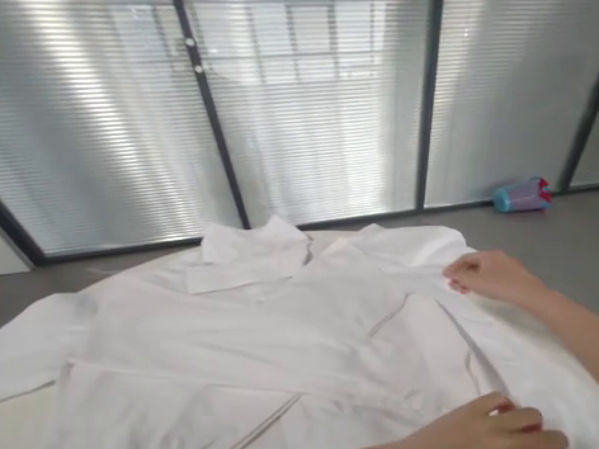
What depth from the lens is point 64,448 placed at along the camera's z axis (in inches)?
14.91

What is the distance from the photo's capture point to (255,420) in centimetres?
37.4

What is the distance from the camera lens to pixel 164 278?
0.687 m

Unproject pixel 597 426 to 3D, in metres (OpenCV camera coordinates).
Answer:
(0.286, 0.254, 0.314)

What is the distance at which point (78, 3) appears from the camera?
142.76 inches

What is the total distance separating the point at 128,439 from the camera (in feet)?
1.221

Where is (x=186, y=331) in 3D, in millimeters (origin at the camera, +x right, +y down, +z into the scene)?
(-151, 189, 534)

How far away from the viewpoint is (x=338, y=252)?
0.688 metres

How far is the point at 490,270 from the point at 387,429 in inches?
9.39

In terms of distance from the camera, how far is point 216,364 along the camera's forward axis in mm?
463

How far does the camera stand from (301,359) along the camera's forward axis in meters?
0.451

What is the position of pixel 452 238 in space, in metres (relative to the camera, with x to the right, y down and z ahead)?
(0.271, 0.032, 0.690)

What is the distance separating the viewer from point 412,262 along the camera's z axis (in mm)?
635
